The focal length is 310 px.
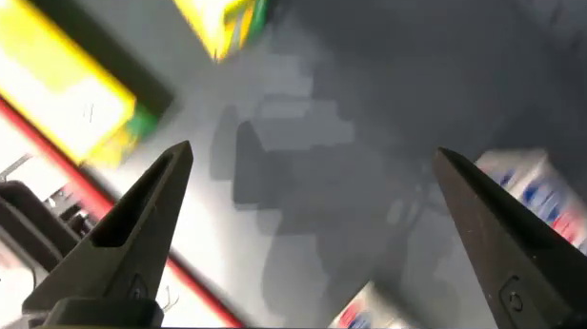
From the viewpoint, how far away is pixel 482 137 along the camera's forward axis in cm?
21.9

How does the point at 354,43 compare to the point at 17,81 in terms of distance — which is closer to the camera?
the point at 17,81

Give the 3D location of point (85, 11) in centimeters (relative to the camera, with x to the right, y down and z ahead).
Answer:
(-12.1, -8.9, 17.9)

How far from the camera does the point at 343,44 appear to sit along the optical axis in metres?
0.203

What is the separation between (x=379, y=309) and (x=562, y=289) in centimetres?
14.7

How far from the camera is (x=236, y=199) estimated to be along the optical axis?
0.657 feet

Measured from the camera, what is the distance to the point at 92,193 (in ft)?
0.598

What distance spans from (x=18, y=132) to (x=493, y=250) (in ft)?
0.761

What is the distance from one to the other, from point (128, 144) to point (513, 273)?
176 millimetres

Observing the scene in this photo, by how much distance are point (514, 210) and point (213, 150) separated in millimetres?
157

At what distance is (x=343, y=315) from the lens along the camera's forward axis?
21.2cm

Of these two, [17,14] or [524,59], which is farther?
[524,59]

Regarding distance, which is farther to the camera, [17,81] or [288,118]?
[288,118]

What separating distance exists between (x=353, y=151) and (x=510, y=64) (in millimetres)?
128

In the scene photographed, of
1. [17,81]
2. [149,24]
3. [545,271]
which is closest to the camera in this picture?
[545,271]

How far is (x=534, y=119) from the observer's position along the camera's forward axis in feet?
0.726

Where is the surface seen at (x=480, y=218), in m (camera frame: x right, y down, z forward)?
(0.056, 0.016, 0.093)

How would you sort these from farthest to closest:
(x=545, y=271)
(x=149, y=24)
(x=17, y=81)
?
(x=149, y=24) > (x=17, y=81) > (x=545, y=271)

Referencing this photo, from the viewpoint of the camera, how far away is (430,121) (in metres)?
0.214

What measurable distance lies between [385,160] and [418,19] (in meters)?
0.098

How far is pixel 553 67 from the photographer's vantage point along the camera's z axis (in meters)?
0.219

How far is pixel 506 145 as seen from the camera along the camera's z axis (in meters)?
0.221

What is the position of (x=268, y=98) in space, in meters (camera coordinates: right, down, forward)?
(-0.016, -0.042, 0.199)
